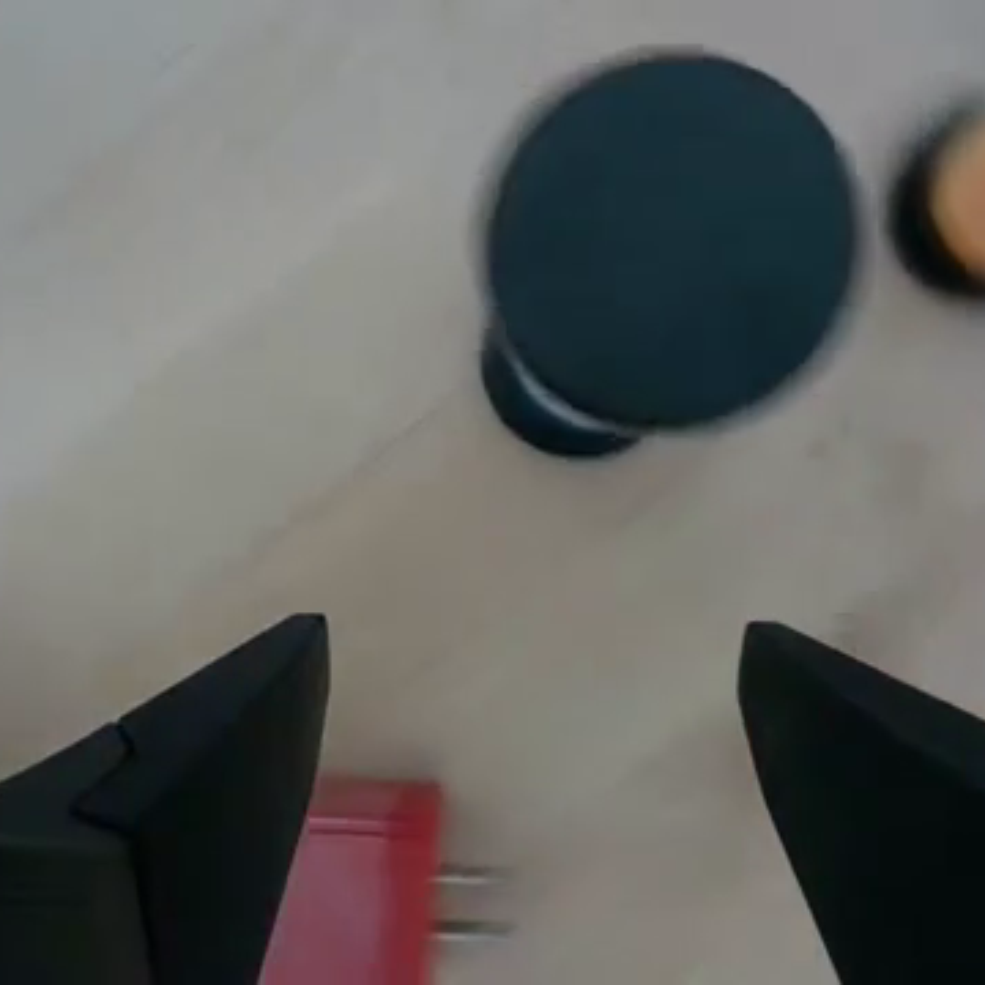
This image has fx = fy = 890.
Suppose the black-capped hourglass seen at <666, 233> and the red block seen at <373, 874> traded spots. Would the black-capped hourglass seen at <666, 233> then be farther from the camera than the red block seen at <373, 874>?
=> yes
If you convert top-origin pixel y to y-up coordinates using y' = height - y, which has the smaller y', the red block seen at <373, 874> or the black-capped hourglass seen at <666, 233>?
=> the red block
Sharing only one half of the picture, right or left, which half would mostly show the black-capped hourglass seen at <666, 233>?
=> right
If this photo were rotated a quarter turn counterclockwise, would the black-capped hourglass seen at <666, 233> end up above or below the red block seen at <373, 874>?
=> above
